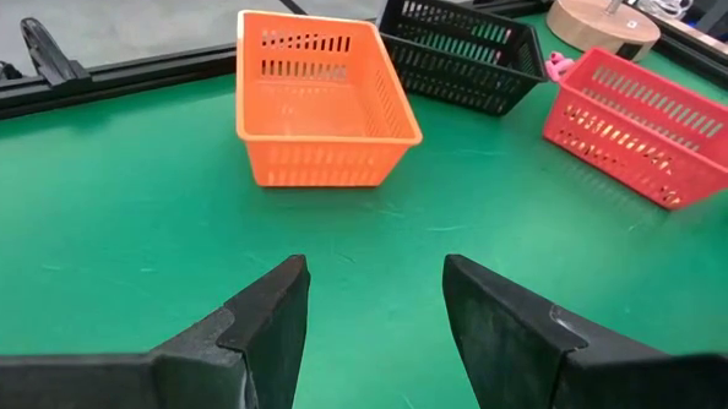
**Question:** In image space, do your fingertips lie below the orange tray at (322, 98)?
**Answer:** Yes.

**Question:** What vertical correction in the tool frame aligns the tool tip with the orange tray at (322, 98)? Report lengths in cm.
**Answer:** You'd move 2.4 cm up.

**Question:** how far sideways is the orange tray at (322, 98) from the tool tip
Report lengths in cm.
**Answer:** Probably 2.5 cm to the left.

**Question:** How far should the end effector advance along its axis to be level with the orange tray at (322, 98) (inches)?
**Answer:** Around 10.5 in forward.

